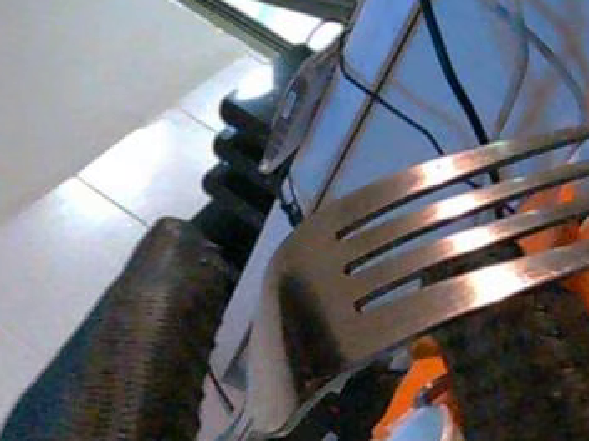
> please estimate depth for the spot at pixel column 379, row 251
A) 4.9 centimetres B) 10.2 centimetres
B)
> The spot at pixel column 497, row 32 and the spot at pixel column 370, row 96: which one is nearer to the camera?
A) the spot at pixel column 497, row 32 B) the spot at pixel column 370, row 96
A)
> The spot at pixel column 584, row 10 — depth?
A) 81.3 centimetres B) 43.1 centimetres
B)
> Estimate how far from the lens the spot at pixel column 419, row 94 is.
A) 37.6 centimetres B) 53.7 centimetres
B)
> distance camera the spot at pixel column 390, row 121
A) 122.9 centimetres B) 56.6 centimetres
B)
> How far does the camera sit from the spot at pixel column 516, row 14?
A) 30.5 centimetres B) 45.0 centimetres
B)
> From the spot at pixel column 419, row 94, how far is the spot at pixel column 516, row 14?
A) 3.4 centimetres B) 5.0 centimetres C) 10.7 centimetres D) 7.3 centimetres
C)
